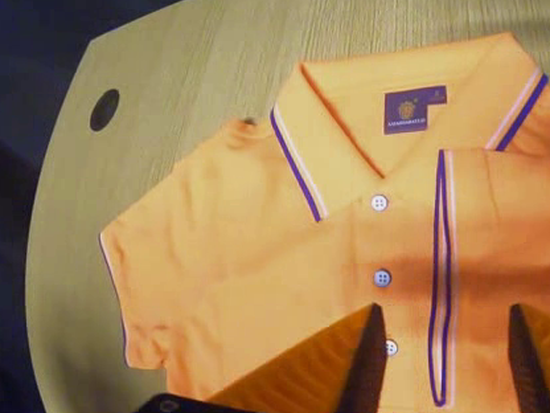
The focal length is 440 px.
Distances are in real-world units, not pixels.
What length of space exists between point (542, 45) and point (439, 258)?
0.161m

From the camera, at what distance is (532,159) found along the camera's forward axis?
0.184 m

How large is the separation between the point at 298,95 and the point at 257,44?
3.80 inches

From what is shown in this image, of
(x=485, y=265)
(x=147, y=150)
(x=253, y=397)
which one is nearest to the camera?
(x=253, y=397)

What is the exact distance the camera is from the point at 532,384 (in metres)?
0.092

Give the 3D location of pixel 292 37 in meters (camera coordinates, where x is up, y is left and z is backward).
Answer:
(0.147, -0.007, -0.311)

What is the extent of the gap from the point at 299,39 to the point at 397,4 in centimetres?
8.2

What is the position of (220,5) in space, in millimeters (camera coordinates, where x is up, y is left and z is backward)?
(217, 70, -382)

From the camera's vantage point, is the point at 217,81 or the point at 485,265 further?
the point at 217,81

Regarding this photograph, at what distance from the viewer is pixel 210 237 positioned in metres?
0.290

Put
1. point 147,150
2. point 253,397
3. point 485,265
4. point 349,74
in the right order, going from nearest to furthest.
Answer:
point 253,397 < point 485,265 < point 349,74 < point 147,150

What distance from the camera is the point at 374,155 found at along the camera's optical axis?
0.784 feet

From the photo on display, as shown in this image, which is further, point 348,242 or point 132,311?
point 132,311

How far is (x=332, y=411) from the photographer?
0.097m

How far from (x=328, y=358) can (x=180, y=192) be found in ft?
0.718

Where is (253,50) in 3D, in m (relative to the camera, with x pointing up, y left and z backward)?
(0.141, 0.025, -0.331)

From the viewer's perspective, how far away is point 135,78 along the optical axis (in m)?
0.423

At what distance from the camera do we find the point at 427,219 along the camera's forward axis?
20.9 centimetres

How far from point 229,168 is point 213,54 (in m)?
0.141

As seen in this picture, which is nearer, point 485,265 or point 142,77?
point 485,265

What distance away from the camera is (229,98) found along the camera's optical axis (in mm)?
328

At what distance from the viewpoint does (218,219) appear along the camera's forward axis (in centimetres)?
28.9

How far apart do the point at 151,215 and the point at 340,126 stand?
0.175 meters
